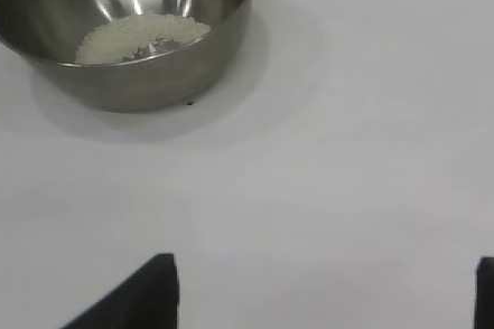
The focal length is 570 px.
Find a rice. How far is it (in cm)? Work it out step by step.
Pixel: (128, 38)
Endpoints: (78, 49), (197, 22)
Size in the image = √((197 − 78)² + (49 − 22)²) = 122 px
True size ≈ 10.0 cm
Depth = focal length × true size ÷ size in the image = 570 × 10.0 ÷ 122 = 46.7 cm
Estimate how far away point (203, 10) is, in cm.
50.4
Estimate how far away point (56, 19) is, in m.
0.470
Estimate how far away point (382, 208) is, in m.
0.387
